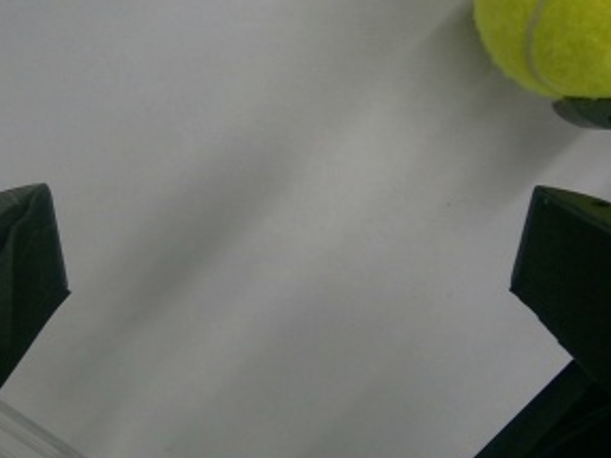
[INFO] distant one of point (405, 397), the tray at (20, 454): point (405, 397)
